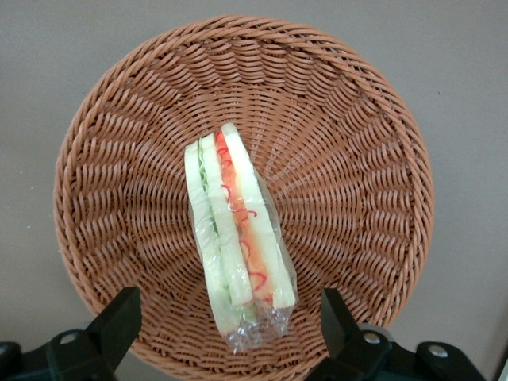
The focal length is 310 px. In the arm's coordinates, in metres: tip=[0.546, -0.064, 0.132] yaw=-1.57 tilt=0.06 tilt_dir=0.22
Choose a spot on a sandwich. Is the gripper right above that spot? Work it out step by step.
Sandwich: pixel (236, 239)
Spot straight below the gripper: (234, 286)
Offset right in the image ≈ 0.000 m
Offset up in the image ≈ 0.022 m
Image right, in the arm's axes = (cos(yaw), sin(yaw)) = (cos(-1.57), sin(-1.57)) = (0.001, -1.000)
Image up, in the arm's axes = (-sin(yaw), cos(yaw)) = (1.000, 0.001)
Move = offset right × image right + offset up × image up = 0.000 × (0.001, -1.000) + 0.022 × (1.000, 0.001) = (0.022, 0.000) m
Goal = tip + move = (0.546, -0.064) + (0.022, 0.000) = (0.568, -0.064) m
Length of the move = √(0.022² + 0.000²) = 0.022 m
Lined up (within 0.02 m)? 0.022 ≥ 0.02, so no
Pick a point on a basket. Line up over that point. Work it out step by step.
Basket: pixel (120, 143)
Spot straight below the gripper: (234, 286)
Offset right in the image ≈ -0.103 m
Offset up in the image ≈ 0.085 m
Image right, in the arm's axes = (cos(yaw), sin(yaw)) = (cos(-1.57), sin(-1.57)) = (0.001, -1.000)
Image up, in the arm's axes = (-sin(yaw), cos(yaw)) = (1.000, 0.001)
Move = offset right × image right + offset up × image up = -0.103 × (0.001, -1.000) + 0.085 × (1.000, 0.001) = (0.085, 0.103) m
Goal = tip + move = (0.546, -0.064) + (0.085, 0.103) = (0.631, 0.039) m
Length of the move = √(0.085² + 0.103²) = 0.134 m
Lined up before moving (within 0.02 m)? 0.134 ≥ 0.02, so no
